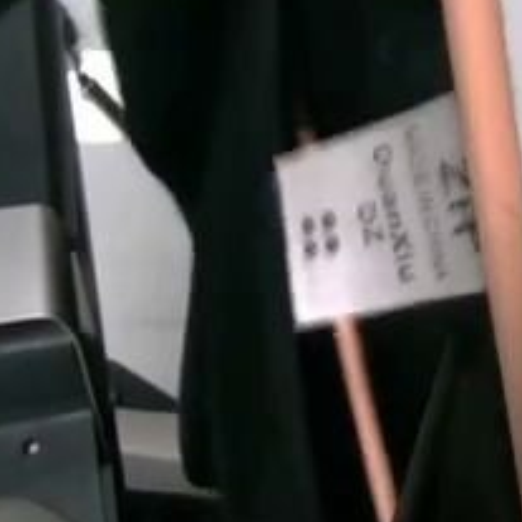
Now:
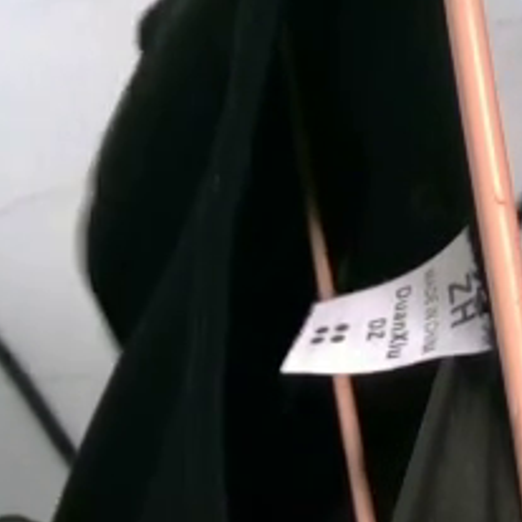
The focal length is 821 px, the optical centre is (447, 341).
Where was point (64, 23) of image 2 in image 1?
out of view
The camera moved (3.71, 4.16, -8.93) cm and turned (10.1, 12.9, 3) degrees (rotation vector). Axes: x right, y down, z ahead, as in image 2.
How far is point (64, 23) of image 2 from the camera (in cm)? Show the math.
In image 1: out of view, so can't triangulate
Estimated depth ≈ 140.3 cm
